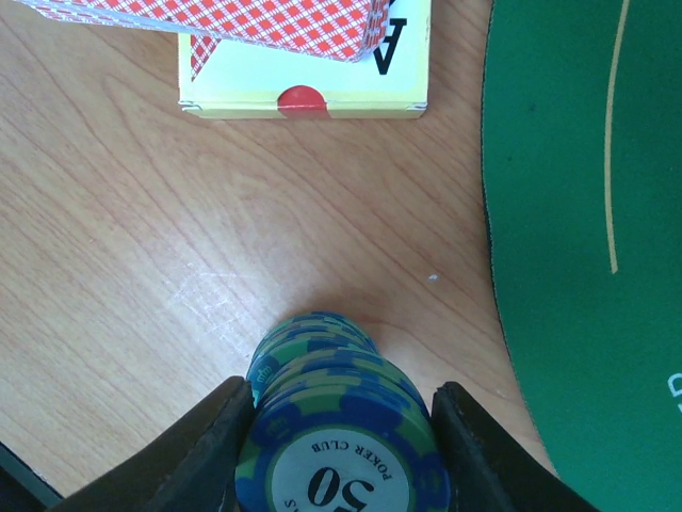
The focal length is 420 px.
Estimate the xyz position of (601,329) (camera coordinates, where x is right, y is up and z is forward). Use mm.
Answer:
(81, -23, 129)

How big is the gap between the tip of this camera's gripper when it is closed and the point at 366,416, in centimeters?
2.1

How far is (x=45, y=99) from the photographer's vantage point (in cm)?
13.3

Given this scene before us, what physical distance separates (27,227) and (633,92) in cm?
19.5

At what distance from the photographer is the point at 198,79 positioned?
4.25 inches

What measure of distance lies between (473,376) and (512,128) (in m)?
0.078

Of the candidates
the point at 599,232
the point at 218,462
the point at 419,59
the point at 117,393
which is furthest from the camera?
the point at 117,393

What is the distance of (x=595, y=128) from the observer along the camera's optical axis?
121mm

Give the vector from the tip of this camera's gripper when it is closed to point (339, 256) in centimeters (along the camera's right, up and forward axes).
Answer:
(-0.2, 3.3, 3.8)

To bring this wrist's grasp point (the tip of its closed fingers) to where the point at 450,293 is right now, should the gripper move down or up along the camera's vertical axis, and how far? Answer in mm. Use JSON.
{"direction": "up", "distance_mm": 22}

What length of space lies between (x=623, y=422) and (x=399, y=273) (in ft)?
0.287

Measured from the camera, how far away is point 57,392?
148mm

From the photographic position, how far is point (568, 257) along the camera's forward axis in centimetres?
12.7

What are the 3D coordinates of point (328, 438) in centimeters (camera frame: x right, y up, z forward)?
(-0.2, -3.3, 7.5)

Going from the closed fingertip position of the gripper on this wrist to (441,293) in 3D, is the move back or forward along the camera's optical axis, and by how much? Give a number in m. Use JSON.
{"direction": "forward", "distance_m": 0.038}

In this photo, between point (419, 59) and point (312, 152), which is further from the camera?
point (312, 152)

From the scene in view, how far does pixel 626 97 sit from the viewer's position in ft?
0.389

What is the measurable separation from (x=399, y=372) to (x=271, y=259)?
62mm

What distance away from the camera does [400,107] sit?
0.107 meters

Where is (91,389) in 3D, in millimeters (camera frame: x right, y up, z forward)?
(-89, -48, 147)

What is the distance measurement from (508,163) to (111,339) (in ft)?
0.468

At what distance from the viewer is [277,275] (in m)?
0.136

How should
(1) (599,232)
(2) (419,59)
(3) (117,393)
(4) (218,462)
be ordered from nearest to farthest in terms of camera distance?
(4) (218,462)
(2) (419,59)
(1) (599,232)
(3) (117,393)

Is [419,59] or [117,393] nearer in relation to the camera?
[419,59]

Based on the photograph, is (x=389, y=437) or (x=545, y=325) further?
(x=545, y=325)

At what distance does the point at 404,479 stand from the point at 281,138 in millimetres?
99

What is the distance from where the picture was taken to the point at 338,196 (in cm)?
13.1
